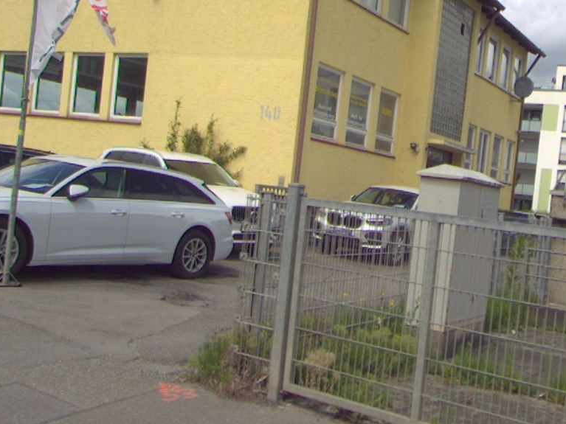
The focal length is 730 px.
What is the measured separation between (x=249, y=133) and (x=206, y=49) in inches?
94.2

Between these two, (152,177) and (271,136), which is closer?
(152,177)

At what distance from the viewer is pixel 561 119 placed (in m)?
63.5

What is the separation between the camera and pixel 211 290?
9.55m

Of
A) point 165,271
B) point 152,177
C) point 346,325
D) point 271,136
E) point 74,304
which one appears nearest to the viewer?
point 346,325

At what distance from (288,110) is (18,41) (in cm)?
953

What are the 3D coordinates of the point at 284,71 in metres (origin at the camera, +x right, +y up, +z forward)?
(0.07, 3.02, 16.34)

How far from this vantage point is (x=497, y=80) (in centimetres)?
2632

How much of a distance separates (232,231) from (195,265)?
3.00 feet

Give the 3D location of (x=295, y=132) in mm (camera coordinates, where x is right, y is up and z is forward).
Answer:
(317, 1686, 16146)

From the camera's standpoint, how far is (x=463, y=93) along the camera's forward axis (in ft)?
71.5

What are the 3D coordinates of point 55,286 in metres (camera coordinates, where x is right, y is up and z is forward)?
(-2.58, -0.83, 8.81)

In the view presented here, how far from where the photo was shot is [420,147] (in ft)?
64.9

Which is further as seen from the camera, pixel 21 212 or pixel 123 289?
pixel 123 289

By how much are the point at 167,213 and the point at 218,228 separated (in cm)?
102

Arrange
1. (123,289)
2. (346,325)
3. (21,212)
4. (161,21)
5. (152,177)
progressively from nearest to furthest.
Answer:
(346,325), (21,212), (123,289), (152,177), (161,21)

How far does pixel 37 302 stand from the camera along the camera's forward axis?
7512mm

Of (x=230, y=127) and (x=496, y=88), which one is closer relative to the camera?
(x=230, y=127)

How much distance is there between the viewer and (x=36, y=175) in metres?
9.10

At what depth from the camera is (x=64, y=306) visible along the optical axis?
7474 millimetres

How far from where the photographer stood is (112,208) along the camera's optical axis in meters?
9.40

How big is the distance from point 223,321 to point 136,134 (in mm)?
12009

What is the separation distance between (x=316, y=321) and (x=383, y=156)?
14407 mm
